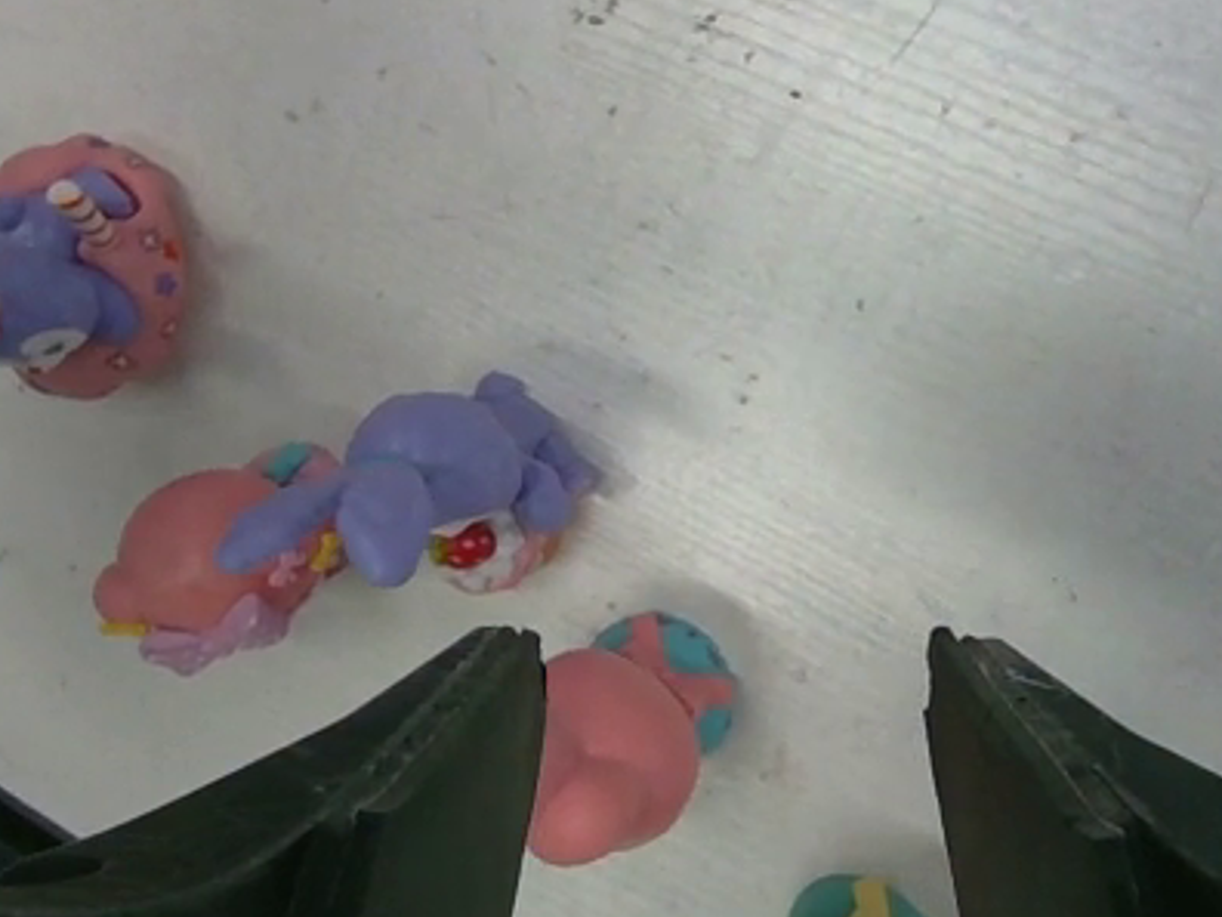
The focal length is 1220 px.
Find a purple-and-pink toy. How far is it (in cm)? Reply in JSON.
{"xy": [439, 467], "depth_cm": 23.9}
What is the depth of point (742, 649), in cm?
28.3
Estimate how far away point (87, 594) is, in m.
0.33
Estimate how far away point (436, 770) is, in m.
0.10
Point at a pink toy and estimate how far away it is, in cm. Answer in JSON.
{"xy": [192, 609], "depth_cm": 25.7}
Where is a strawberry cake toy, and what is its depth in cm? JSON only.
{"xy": [637, 702], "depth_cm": 24.6}
